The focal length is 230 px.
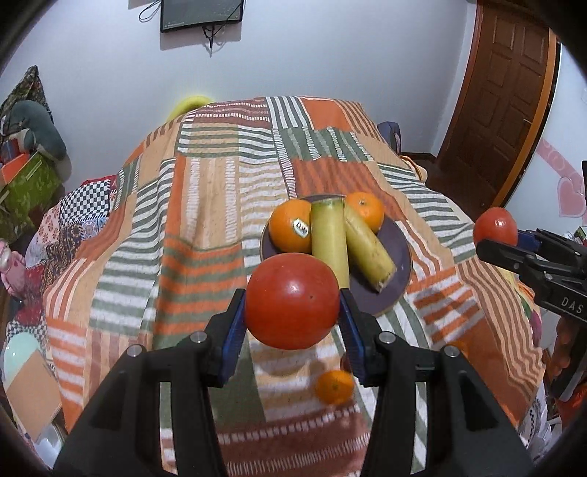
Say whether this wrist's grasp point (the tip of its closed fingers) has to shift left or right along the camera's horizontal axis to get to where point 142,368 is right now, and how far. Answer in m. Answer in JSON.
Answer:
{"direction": "left", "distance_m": 0.050}

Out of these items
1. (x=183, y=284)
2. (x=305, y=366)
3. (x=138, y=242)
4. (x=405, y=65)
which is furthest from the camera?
(x=405, y=65)

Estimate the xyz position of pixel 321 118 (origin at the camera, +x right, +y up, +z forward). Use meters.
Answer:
(0.071, 0.309, 0.526)

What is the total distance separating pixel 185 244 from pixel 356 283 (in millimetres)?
211

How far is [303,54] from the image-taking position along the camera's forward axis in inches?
37.85

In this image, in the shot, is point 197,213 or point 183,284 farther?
point 197,213

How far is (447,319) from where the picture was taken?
0.707 feet

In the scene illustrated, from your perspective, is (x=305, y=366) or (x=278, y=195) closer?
(x=305, y=366)

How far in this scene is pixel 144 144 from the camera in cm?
40.7

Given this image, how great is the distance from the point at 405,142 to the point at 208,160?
1924 mm

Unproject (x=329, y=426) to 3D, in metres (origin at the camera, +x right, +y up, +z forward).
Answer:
(0.031, -0.167, 0.144)

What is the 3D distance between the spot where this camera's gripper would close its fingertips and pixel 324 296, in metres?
0.038

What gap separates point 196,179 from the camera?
333 millimetres

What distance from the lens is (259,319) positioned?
0.091 meters

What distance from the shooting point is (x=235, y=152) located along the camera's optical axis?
1.280ft

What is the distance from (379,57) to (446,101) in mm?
962

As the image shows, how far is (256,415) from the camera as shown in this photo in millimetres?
151

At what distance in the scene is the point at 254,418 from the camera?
14.9cm

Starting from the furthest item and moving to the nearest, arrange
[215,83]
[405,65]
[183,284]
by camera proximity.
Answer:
[405,65] > [215,83] > [183,284]

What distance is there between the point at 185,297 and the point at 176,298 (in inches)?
0.44

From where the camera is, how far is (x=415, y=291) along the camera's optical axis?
248 millimetres

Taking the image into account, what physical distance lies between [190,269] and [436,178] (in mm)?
2238

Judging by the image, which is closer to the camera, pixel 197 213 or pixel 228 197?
pixel 197 213

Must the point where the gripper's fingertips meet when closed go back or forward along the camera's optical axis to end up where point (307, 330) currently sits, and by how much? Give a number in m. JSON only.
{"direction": "back", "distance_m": 0.039}

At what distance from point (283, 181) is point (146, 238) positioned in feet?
0.787

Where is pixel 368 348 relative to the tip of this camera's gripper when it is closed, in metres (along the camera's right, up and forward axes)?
(0.026, -0.004, -0.062)

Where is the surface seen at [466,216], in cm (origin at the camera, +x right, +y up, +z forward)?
(39.5, 4.7, 40.6)
